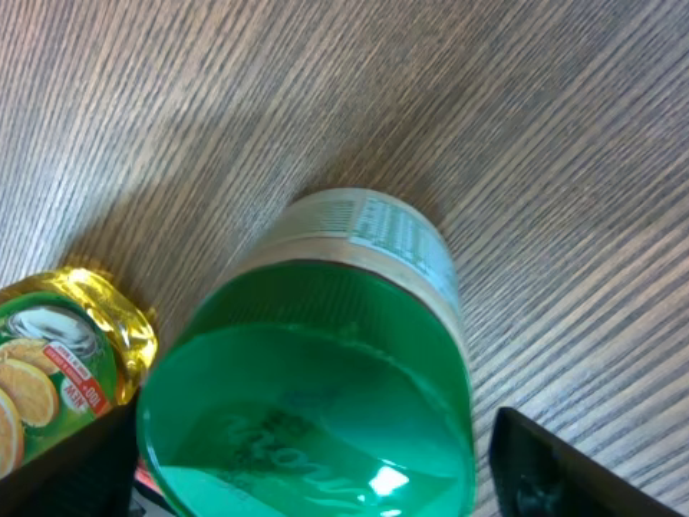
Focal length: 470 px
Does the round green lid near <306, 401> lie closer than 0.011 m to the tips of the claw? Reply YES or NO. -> NO
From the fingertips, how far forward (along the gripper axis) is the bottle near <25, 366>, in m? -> 0.043 m
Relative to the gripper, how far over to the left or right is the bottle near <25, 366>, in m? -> left 0.090 m
